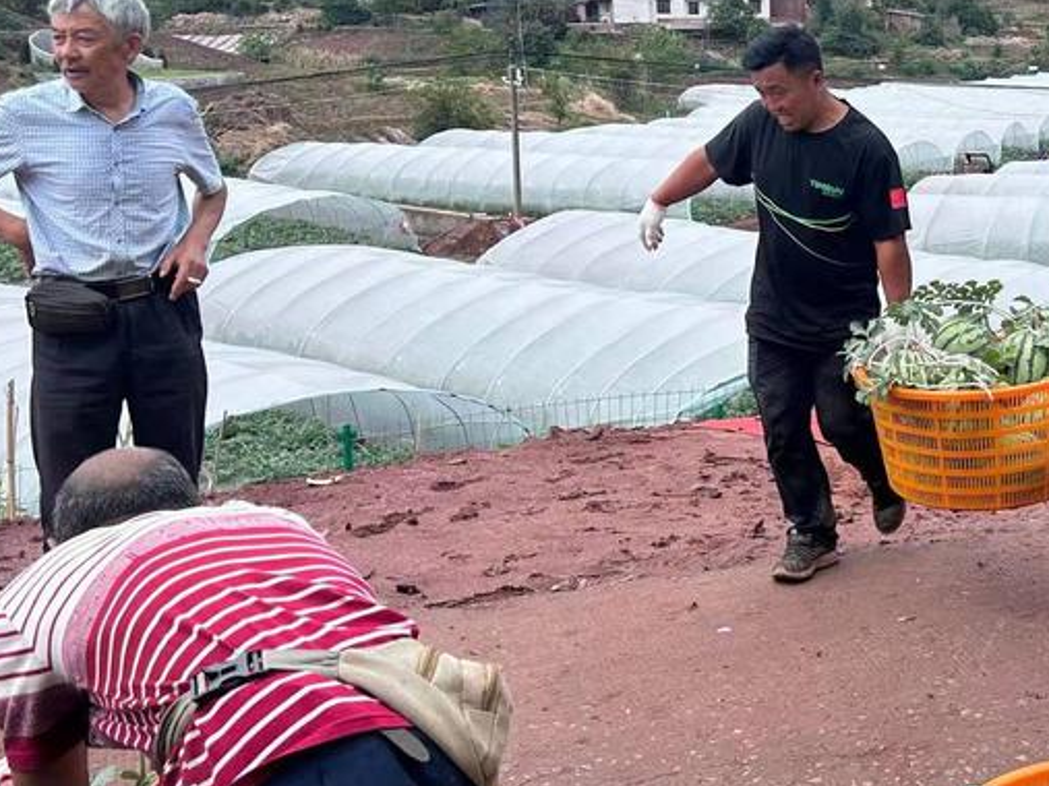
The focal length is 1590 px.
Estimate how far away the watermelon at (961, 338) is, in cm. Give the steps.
Edge pixels: (936, 334), (993, 340)
True size ≈ 16.6 cm
Size in the image = √((993 - 936)² + (340 - 334)²) = 57 px
Depth = focal length × true size / size in the image = 1590 × 16.6 / 57 = 463.1 cm
